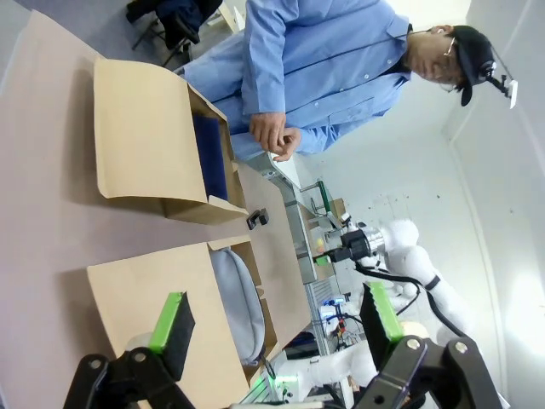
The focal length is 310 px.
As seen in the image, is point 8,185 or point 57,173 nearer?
point 8,185

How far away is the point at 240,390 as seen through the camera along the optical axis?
15.58 inches

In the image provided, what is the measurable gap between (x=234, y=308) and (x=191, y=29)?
7.001ft

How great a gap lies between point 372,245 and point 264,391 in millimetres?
608

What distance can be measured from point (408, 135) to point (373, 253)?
3.205m

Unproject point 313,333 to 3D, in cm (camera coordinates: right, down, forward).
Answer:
(29.1, 86.9, 202.8)

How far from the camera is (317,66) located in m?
0.677

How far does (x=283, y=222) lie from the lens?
1.212 meters

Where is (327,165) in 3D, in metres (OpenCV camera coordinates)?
(0.697, -0.547, 3.830)

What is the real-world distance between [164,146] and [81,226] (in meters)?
0.164

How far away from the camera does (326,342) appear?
2.004 metres

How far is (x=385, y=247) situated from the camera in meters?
0.901

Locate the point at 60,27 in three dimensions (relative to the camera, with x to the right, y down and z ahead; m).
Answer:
(-0.317, -0.271, 0.324)

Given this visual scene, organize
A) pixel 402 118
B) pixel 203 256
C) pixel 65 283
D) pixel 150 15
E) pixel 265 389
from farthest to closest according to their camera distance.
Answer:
pixel 402 118 → pixel 150 15 → pixel 265 389 → pixel 203 256 → pixel 65 283

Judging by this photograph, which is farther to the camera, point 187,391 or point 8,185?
point 187,391

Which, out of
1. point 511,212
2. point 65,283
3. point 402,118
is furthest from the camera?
point 402,118

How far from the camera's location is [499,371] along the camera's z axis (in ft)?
8.584

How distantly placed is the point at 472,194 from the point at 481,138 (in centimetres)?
74.3

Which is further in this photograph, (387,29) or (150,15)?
(150,15)

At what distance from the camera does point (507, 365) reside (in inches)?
102.07

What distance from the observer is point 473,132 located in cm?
297.0

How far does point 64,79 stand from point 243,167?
643 millimetres

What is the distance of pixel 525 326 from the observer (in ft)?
7.571
